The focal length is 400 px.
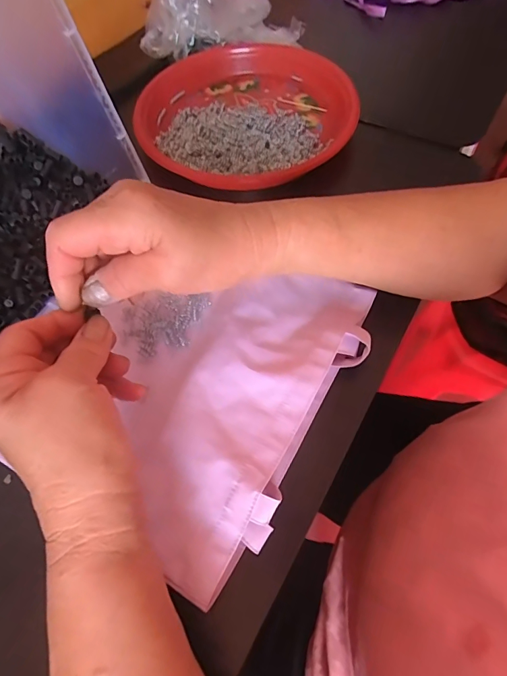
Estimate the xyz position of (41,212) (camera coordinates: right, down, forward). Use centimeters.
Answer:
(-19.9, -11.8, 37.8)

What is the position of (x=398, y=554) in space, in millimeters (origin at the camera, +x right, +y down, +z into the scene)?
(103, 153, 286)

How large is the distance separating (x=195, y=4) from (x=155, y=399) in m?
0.45

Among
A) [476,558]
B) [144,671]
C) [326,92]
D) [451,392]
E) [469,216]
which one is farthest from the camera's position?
[451,392]

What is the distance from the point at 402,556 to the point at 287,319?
18.7cm

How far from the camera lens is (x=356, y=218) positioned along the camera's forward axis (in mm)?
262

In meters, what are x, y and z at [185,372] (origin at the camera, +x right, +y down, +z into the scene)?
(-0.052, 0.026, 0.307)

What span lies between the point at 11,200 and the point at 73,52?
150mm

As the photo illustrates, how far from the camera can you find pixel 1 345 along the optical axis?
21.7 centimetres

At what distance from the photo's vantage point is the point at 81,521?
18.5 centimetres

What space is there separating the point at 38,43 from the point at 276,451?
0.34 m

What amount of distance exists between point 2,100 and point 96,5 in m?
0.34

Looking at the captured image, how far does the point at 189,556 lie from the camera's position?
0.24 meters

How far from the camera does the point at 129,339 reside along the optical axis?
13.07 inches

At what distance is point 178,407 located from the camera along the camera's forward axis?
0.29 meters

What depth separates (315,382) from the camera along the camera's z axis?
281mm

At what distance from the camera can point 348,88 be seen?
0.44 meters

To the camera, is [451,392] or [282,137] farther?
[451,392]

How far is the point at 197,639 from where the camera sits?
0.812 ft

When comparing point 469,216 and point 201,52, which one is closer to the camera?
point 469,216

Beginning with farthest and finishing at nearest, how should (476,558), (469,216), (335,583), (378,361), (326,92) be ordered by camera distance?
(326,92) → (335,583) → (378,361) → (469,216) → (476,558)

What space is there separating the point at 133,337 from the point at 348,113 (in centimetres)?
32.4

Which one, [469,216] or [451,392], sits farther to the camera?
[451,392]
